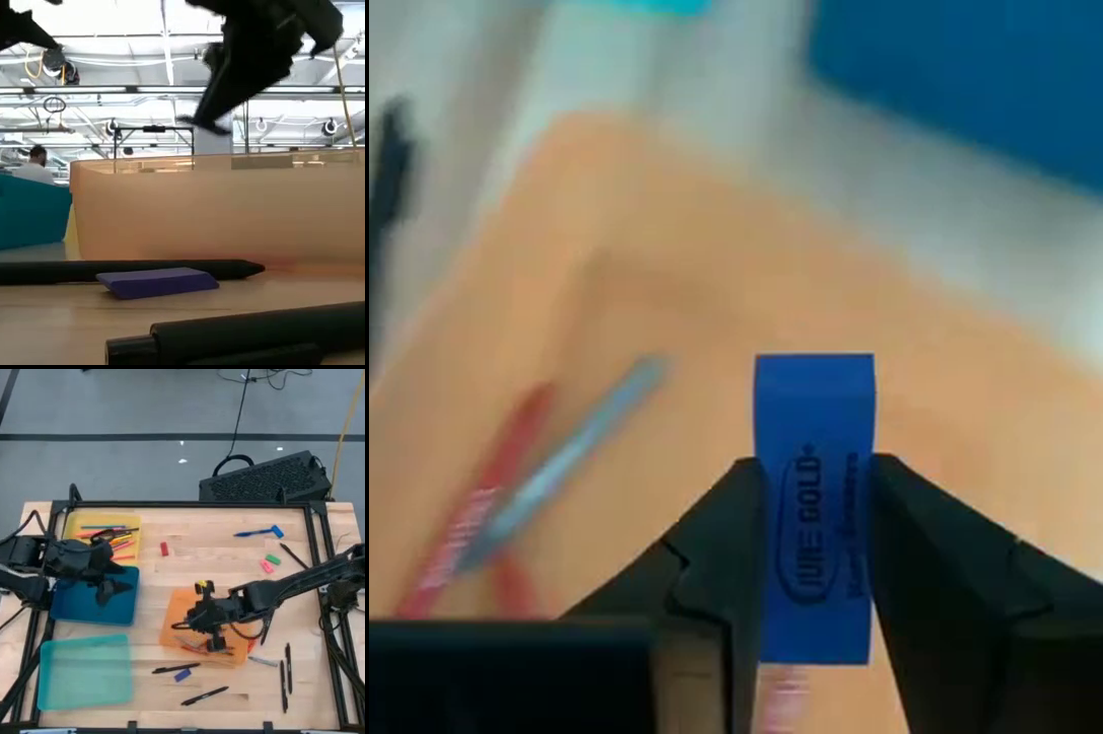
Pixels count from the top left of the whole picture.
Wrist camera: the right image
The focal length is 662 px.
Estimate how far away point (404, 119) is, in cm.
23.0
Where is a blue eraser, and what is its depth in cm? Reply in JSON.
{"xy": [816, 500], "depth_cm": 10.1}
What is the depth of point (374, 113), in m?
0.228
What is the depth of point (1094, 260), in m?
0.278
